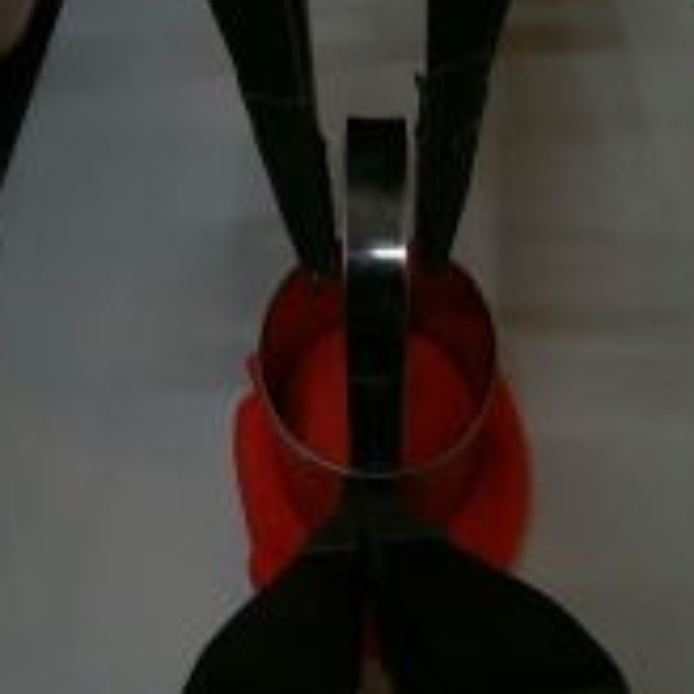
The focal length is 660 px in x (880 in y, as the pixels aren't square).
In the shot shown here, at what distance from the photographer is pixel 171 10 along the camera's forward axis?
28.8 centimetres

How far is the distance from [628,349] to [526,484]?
0.053 m

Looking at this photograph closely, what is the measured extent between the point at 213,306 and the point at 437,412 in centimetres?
8.1

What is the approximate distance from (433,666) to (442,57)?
0.311 feet

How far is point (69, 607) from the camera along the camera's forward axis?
166 millimetres

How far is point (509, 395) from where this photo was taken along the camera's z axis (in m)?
0.179

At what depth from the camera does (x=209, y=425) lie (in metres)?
0.190

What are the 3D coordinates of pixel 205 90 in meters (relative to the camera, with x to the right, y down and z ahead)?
(-0.055, -0.074, 0.262)

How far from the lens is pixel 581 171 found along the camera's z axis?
9.12 inches

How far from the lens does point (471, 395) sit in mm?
169

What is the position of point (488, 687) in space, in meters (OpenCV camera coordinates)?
(0.016, 0.029, 0.073)

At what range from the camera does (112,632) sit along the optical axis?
162 millimetres

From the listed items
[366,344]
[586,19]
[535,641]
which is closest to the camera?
[535,641]

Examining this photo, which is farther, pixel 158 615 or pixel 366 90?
pixel 366 90

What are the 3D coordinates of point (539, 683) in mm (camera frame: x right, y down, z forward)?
(22, 28, 72)

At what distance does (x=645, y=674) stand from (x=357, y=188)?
0.107 m

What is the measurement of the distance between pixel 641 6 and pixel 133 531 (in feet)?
0.809

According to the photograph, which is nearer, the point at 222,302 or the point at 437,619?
the point at 437,619

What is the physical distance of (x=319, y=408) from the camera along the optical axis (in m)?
0.172

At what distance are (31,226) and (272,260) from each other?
8.7 centimetres

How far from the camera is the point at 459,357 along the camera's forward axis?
6.83 inches

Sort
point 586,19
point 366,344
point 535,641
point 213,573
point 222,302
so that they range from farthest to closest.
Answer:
point 586,19 > point 222,302 > point 213,573 > point 366,344 > point 535,641
